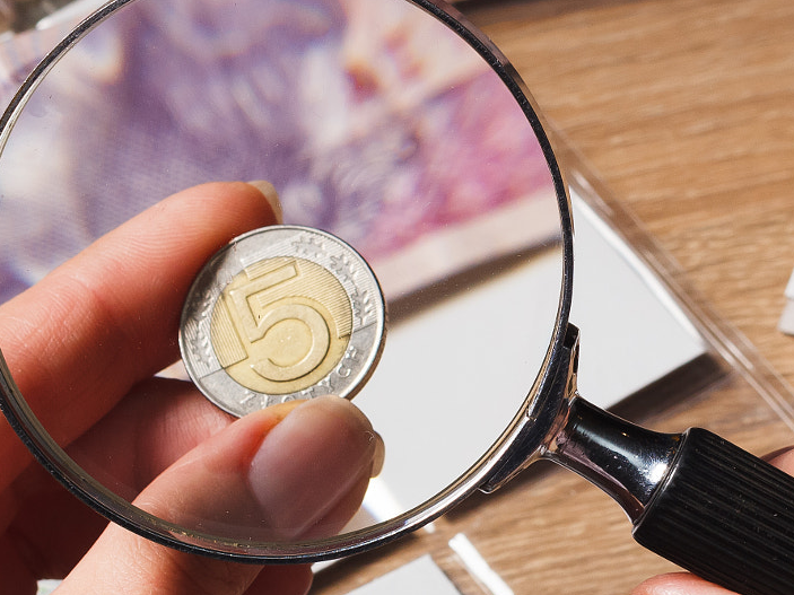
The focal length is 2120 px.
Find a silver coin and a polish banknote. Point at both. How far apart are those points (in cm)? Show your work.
Silver coin: pixel (282, 320), depth ≈ 27.5 cm
Polish banknote: pixel (88, 154), depth ≈ 28.1 cm
Gap across the image ≈ 3.4 cm
Depth gap = 28.1 − 27.5 = 0.6 cm
Straight-line distance = √(gap across the image² + depth gap²) = √(3.4² + 0.6²) = 3.5 cm
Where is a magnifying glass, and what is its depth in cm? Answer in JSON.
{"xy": [417, 306], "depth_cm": 27.4}
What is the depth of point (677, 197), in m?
0.35
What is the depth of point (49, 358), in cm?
26.8
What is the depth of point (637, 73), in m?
0.36
